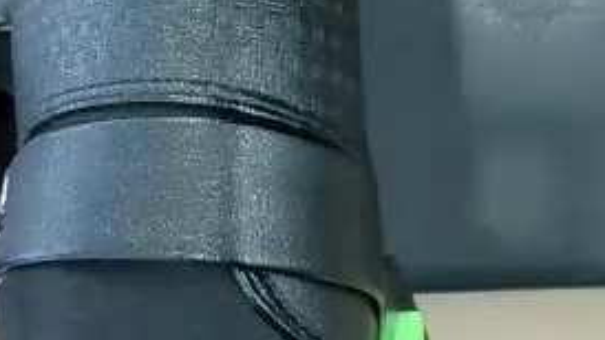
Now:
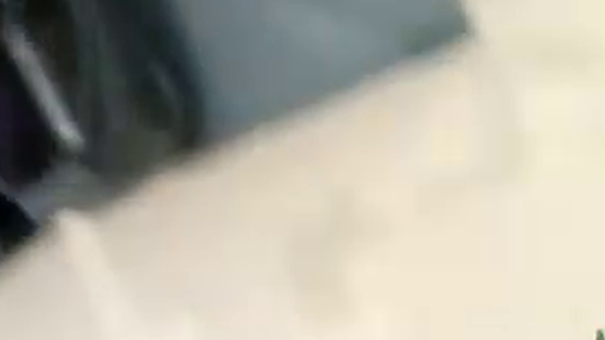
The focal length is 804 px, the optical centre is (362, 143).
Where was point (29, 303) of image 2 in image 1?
hidden
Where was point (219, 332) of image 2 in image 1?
out of view
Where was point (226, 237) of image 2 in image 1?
out of view
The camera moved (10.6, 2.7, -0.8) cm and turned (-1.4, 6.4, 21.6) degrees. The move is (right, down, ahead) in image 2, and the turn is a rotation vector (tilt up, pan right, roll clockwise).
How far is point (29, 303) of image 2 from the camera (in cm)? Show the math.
In image 1: hidden, so can't triangulate
Depth: about 41.2 cm
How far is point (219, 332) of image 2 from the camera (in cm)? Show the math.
In image 1: out of view, so can't triangulate
Depth: about 39.5 cm
